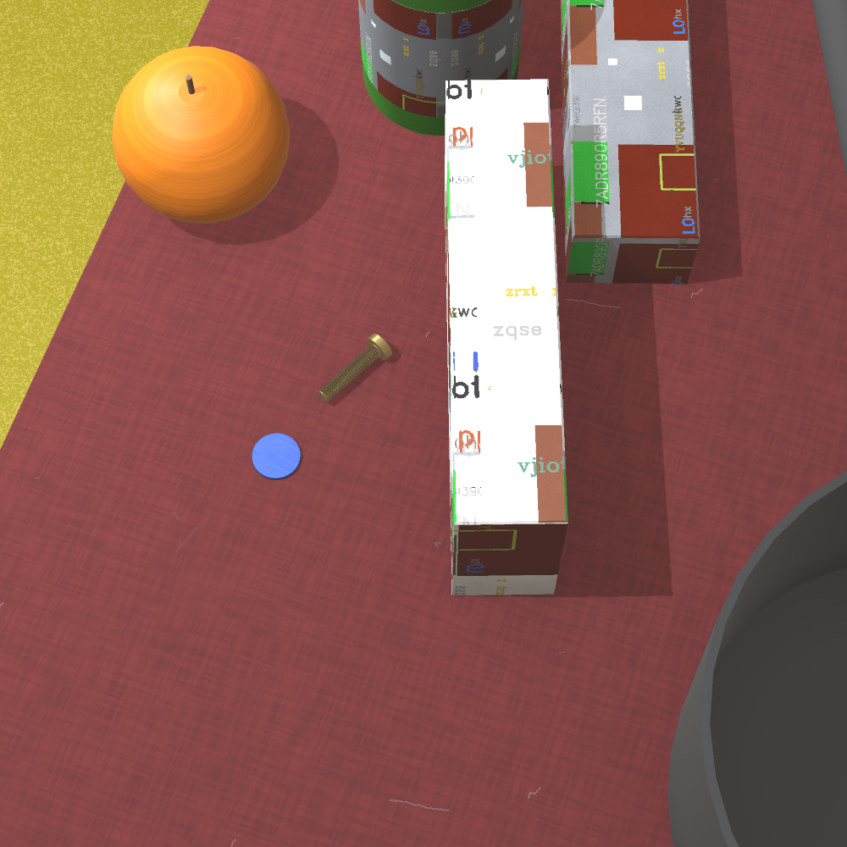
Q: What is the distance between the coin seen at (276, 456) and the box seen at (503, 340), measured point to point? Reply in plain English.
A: Estimated: 121 mm.
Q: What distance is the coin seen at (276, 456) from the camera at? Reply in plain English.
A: 742 mm, roughly.
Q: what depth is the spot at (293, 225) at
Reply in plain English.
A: The spot at (293, 225) sits about 784 mm away.
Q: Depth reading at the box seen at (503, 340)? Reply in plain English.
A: Close to 670 mm.
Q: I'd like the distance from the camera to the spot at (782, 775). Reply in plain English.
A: I'd estimate 691 mm.
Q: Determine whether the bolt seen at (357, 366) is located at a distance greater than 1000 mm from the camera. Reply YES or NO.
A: NO
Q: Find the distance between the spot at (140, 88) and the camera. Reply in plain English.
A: About 739 mm.
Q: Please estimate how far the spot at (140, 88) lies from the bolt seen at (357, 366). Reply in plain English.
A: roughly 140 mm
